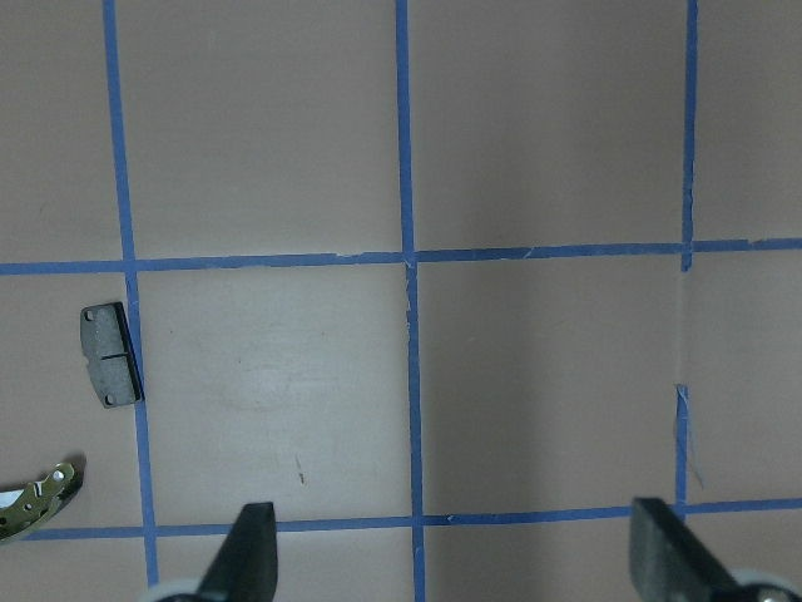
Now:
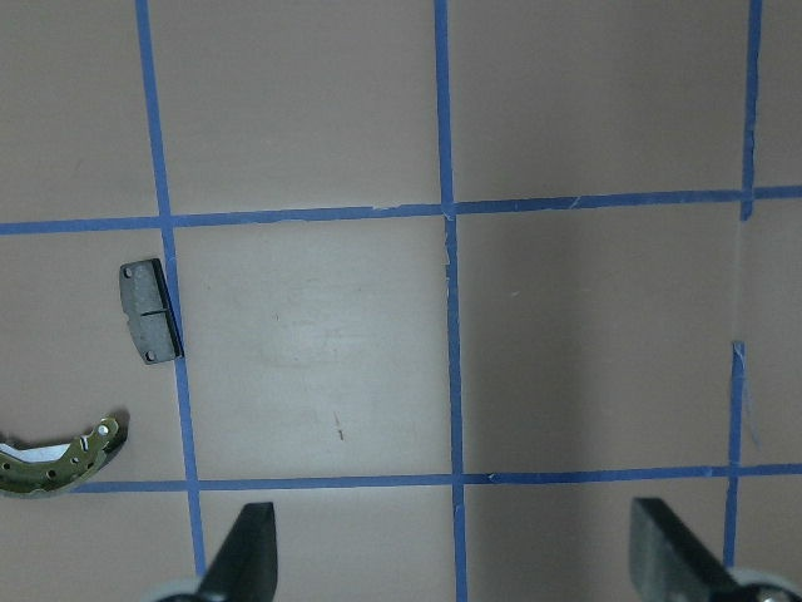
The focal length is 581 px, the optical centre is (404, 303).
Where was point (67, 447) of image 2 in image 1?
[19, 493]
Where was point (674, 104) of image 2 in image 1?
[619, 163]
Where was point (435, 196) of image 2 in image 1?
[396, 244]
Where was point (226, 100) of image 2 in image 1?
[193, 150]
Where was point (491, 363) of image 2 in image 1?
[450, 405]
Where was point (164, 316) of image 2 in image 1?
[125, 360]
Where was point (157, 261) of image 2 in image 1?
[119, 305]
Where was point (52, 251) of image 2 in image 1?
[11, 294]
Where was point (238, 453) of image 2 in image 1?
[197, 497]
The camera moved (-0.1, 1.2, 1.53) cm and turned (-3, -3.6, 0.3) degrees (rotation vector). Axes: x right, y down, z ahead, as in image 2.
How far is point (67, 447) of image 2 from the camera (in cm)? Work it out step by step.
In image 1: (19, 493)
Lens distortion: small
Without the rotation = (19, 493) rotated by (3, 3.6, -0.3) degrees = (76, 455)
Parallax in x = 76 - 67 = 9 px, too small to triangulate
Estimated depth ~ 50.9 cm
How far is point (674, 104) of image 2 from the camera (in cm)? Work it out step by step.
In image 1: (619, 163)
Lens distortion: small
Without the rotation = (619, 163) rotated by (3, 3.6, -0.3) degrees = (664, 125)
Parallax in y = 125 - 104 = 21 px
Pixels from centre = 125 - 303 = -178 px
Depth = (focal length * move down - pixels from centre * move ahead) / parallax = (581 * 1.2 - (-178) * 1.53) / 21 = (697.2 - (-272.34)) / 21 = 969.54 / 21 = 46.2 cm
